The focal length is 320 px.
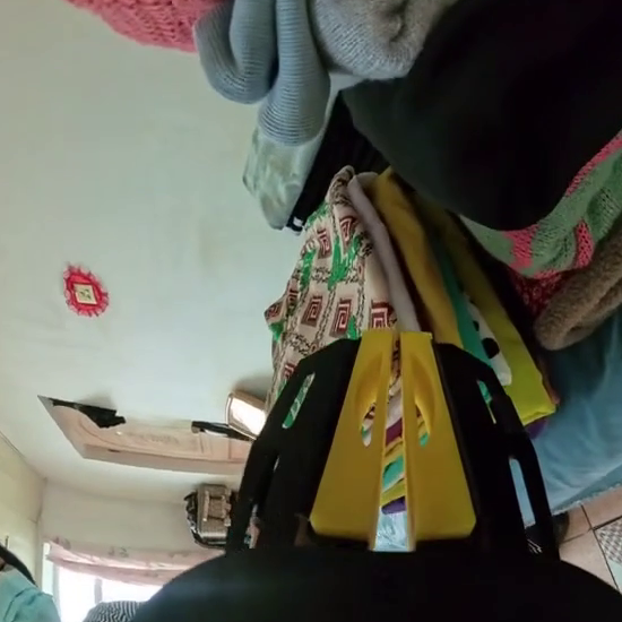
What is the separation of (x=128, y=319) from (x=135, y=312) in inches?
3.06

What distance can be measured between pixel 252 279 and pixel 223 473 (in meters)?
2.689

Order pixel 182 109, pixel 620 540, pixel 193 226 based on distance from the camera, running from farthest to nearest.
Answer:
pixel 193 226 > pixel 182 109 > pixel 620 540

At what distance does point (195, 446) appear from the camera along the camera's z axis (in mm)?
2976

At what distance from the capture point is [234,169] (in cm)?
117.9

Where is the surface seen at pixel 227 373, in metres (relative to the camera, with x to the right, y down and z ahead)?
(-0.548, 0.390, 2.019)

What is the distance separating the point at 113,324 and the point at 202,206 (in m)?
0.934

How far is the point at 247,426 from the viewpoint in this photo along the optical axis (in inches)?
90.82

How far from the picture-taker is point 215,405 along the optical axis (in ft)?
7.458

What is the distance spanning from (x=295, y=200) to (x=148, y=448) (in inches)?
131.67

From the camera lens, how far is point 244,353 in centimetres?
189.8

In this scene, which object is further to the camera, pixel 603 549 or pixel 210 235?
pixel 210 235

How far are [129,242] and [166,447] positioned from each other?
8.060ft

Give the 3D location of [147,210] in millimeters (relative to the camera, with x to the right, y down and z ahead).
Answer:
(-713, -425, 1268)

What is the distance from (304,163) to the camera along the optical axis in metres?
0.646

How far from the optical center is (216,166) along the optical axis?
1168 mm

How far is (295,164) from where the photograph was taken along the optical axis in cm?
66.2

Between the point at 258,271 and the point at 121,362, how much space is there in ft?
3.884

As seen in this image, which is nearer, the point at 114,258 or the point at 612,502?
the point at 612,502

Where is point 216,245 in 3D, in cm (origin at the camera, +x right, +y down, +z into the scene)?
(-43.2, -29.1, 141.4)

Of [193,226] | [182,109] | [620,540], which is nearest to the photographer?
[620,540]

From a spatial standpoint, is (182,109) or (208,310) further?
(208,310)

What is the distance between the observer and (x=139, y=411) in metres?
2.320
